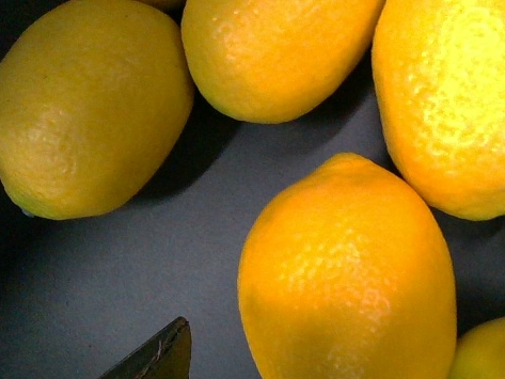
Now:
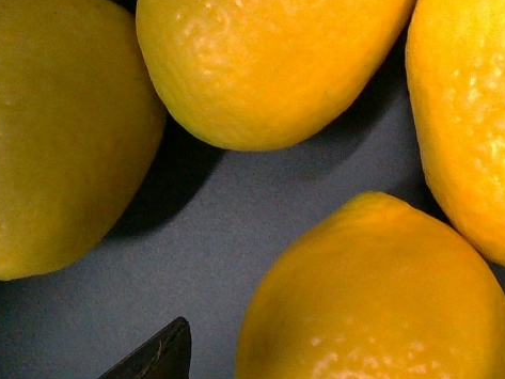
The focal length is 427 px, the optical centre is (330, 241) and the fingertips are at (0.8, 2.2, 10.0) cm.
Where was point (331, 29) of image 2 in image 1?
[318, 32]
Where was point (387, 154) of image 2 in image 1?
[362, 135]
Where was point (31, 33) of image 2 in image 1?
[110, 29]
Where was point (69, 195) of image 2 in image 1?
[122, 148]
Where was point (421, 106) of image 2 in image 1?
[379, 88]
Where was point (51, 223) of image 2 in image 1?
[107, 169]
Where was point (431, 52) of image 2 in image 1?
[385, 50]
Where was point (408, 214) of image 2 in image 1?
[370, 165]
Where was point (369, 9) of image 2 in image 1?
[345, 20]
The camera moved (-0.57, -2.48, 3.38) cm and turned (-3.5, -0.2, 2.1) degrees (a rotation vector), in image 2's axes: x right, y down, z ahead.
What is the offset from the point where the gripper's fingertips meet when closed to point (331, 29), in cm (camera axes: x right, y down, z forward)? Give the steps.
Same point in image 1: (318, 32)
Lens distortion: small
Corrected for the turn = (318, 32) rotated by (3.5, 0.2, -2.1) degrees = (311, -1)
Disparity in y = -1 - 29 = -30 px
Pixels from centre = -1 - 241 = -242 px
Depth = (focal length * move down - pixels from centre * move ahead) / disparity = (427 * (-2.48) - (-242) * 3.38) / (-30) = (-1058.96 - (-817.96)) / (-30) = -241 / (-30) = 8.0 cm
Right of the camera = (x - centre x) * depth / focal length = (331 - 330) * 8.0 / 427 = 0.0 cm
Down from the camera = (y - centre y) * depth / focal length = (29 - 241) * 8.0 / 427 = -4.0 cm
From the fingertips = (right, down, depth) - fingertips = (0.0, -4.0, 8.0) - (0.8, 2.2, 10.0) = (-0.8, -6.2, -2.0) cm
If I closed now, would that point be between the fingertips? no
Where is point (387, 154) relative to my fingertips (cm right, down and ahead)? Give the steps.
Same point in image 1: (362, 135)
Lens distortion: small
Corrected for the turn = (362, 135) rotated by (3.5, 0.2, -2.1) degrees = (360, 106)
Disparity in y = 106 - 154 = -48 px
Pixels from centre = 106 - 241 = -135 px
Depth = (focal length * move down - pixels from centre * move ahead) / disparity = (427 * (-2.48) - (-135) * 3.38) / (-48) = (-1058.96 - (-456.3)) / (-48) = -602.66 / (-48) = 12.6 cm
Right of the camera = (x - centre x) * depth / focal length = (387 - 330) * 12.6 / 427 = 1.7 cm
Down from the camera = (y - centre y) * depth / focal length = (154 - 241) * 12.6 / 427 = -2.6 cm
From the fingertips = (right, down, depth) - fingertips = (1.7, -2.6, 12.6) - (0.8, 2.2, 10.0) = (0.9, -4.8, 2.6) cm
If I closed now, would that point be between the fingertips? no
